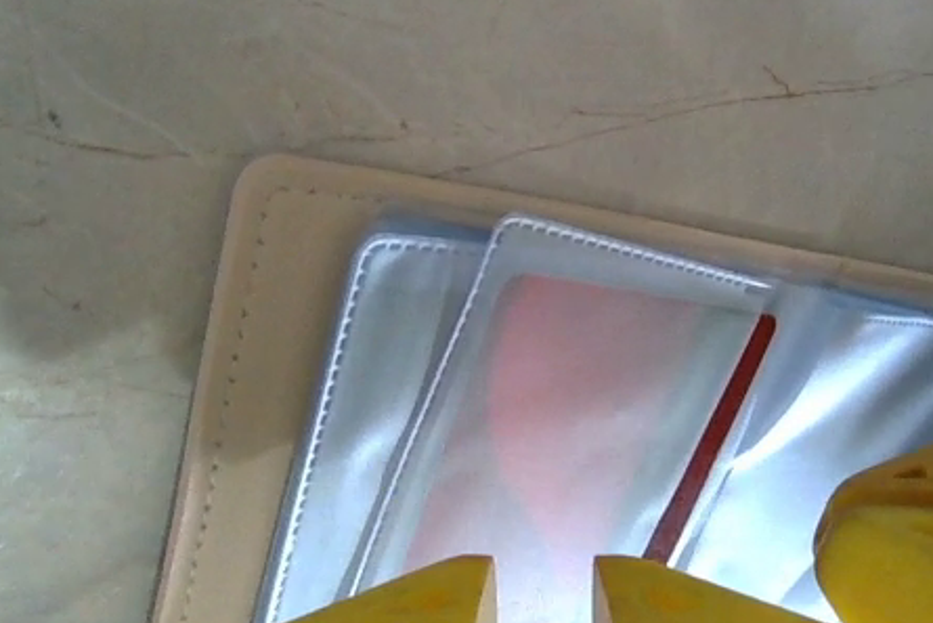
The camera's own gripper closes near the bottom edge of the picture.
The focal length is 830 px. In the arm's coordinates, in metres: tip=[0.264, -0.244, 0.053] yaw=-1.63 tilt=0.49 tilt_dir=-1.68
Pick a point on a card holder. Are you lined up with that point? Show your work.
Card holder: at (231, 391)
Where the gripper would land: (426, 429)
Offset right in the image ≈ -0.025 m
Offset up in the image ≈ 0.015 m
Image right, in the arm's axes = (cos(yaw), sin(yaw)) = (cos(-1.63), sin(-1.63)) = (-0.059, -0.998)
Image up, in the arm's axes = (-sin(yaw), cos(yaw)) = (0.998, -0.059)
Move = offset right * image right + offset up * image up = -0.025 * (-0.059, -0.998) + 0.015 * (0.998, -0.059) = (0.016, 0.024) m
New position = tip + move = (0.264, -0.244) + (0.016, 0.024) = (0.280, -0.220) m
Length of the move = sqrt(0.016^2 + 0.024^2) = 0.029 m
Lined up (within 0.02 m)? 0.029 >= 0.02, so no
